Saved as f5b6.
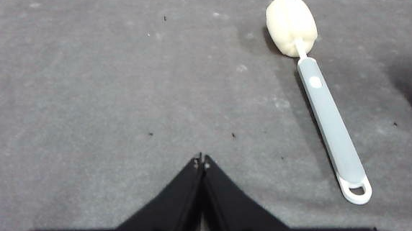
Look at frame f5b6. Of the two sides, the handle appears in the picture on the right.
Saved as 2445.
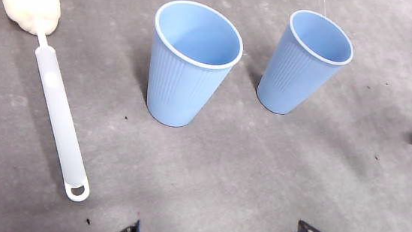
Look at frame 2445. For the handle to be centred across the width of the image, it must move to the right.
